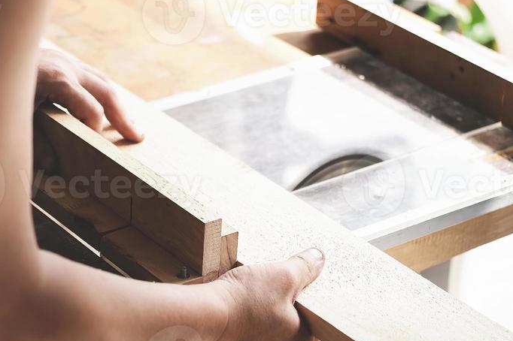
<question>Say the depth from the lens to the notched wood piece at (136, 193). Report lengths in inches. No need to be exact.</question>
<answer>72 in</answer>
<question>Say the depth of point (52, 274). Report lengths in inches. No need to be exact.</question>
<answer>57 in</answer>
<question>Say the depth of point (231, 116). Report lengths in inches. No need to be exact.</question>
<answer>83 in</answer>
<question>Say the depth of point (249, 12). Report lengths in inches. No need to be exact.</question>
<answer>94 in</answer>
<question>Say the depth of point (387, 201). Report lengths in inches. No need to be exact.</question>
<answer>76 in</answer>
